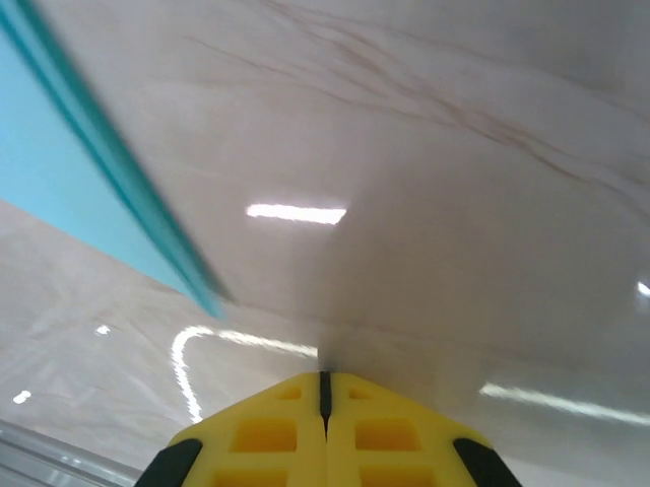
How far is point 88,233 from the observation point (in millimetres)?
101

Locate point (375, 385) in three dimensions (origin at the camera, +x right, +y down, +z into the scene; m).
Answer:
(0.011, 0.029, 0.082)

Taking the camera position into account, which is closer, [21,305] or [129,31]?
[129,31]

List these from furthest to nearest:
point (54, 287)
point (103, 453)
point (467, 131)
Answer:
point (103, 453), point (54, 287), point (467, 131)

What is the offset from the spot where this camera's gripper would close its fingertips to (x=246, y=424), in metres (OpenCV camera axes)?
(-0.014, -0.004, -0.024)

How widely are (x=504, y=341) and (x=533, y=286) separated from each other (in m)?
0.013

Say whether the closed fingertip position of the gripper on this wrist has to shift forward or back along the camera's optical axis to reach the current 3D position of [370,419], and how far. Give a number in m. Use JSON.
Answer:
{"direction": "back", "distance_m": 0.024}

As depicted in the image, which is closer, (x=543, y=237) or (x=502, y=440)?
(x=543, y=237)

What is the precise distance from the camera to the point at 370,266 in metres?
0.075

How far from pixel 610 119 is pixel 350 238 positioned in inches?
1.66

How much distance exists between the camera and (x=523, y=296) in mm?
67

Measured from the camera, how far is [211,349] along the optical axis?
105 millimetres

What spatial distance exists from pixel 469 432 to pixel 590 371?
25 millimetres

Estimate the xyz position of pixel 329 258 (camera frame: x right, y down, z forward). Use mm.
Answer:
(2, 3, 78)

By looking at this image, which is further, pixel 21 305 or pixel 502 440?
pixel 21 305

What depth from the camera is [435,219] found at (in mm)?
66

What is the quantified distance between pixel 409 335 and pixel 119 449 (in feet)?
0.460

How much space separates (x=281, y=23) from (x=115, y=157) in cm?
4.8

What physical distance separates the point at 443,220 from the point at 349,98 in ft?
0.081

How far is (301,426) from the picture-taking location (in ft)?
0.218

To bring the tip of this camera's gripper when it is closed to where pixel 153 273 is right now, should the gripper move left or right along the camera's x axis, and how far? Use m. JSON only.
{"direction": "left", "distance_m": 0.043}

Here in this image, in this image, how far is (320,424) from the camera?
0.218 feet

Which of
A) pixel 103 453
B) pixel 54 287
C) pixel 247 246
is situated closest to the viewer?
pixel 247 246

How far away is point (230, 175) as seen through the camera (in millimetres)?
77

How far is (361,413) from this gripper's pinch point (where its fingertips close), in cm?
2.4

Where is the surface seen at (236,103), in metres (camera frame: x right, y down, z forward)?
(-0.015, -0.025, 0.069)

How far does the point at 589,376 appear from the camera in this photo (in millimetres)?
70
